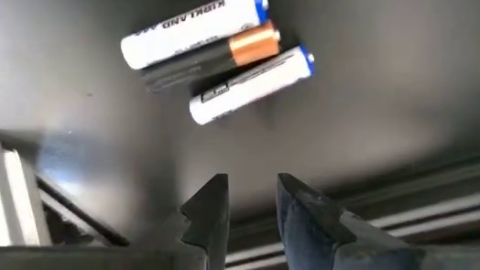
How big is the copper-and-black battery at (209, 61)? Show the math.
True span ~ 4.2 cm
Endpoints: (147, 85), (279, 35)
Span in pixels = sqrt((279 - 147)**2 + (85 - 35)**2) = 141 px
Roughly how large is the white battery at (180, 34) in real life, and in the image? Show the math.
True span ~ 4.3 cm
Endpoints: (123, 57), (267, 1)
Span in pixels = sqrt((267 - 123)**2 + (57 - 1)**2) = 155 px
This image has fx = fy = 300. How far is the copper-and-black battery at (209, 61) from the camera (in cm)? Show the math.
Distance from the camera = focal length * true span / span in pixels = 300 * 4.2 / 141 = 8.9 cm
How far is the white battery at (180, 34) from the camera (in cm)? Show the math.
Distance from the camera = focal length * true span / span in pixels = 300 * 4.3 / 155 = 8.3 cm
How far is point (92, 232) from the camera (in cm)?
16.1
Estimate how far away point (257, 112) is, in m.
0.114
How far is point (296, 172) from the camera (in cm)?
13.8
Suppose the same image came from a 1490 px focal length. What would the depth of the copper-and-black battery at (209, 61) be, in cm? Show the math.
Distance from the camera = focal length * true span / span in pixels = 1490 * 4.2 / 141 = 44.4 cm
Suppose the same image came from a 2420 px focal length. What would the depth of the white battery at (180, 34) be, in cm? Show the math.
Distance from the camera = focal length * true span / span in pixels = 2420 * 4.3 / 155 = 67.1 cm
